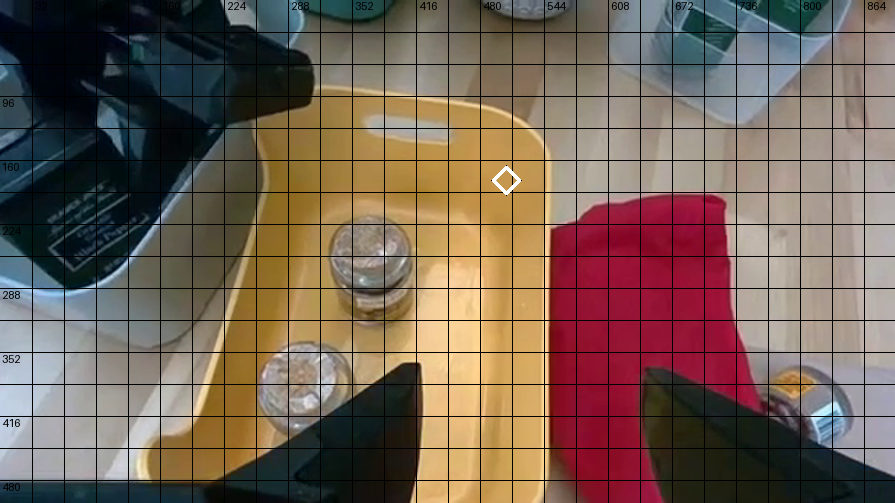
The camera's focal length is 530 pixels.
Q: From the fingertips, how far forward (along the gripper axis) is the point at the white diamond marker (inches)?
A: 7.6
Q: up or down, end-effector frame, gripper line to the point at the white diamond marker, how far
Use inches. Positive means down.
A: -0.7
